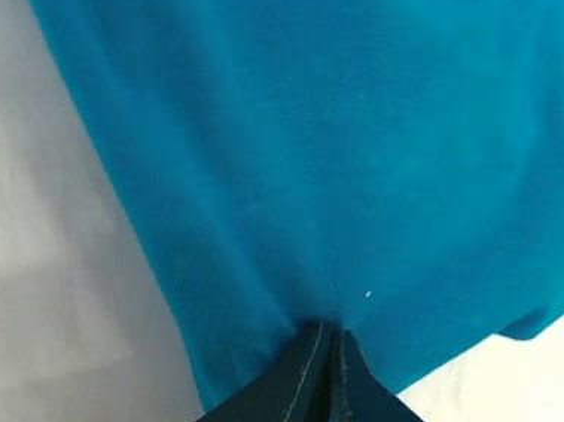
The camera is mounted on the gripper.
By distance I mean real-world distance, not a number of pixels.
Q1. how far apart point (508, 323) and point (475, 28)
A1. 9.0 centimetres.

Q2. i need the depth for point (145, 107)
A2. 11.9 centimetres.

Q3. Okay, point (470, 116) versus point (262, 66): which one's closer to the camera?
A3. Point (262, 66).

